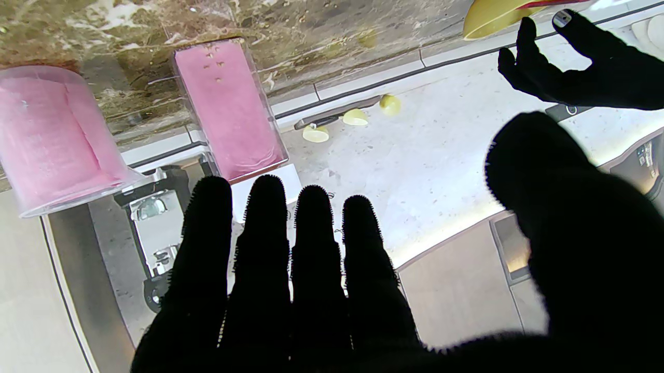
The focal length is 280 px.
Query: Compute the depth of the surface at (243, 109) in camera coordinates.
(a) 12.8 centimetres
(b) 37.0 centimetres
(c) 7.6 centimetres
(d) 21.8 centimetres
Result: (d) 21.8 centimetres
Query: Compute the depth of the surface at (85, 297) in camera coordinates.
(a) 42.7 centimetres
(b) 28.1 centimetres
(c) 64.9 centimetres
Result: (a) 42.7 centimetres
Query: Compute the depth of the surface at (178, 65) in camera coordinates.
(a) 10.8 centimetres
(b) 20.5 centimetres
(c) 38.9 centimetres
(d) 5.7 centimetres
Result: (b) 20.5 centimetres
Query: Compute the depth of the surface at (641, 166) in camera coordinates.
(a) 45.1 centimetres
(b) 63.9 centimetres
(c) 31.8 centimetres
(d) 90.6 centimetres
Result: (b) 63.9 centimetres
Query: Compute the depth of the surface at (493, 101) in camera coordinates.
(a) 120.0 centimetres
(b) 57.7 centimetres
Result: (b) 57.7 centimetres
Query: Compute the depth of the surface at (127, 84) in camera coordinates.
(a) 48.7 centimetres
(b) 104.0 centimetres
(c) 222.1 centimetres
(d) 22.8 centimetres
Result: (d) 22.8 centimetres
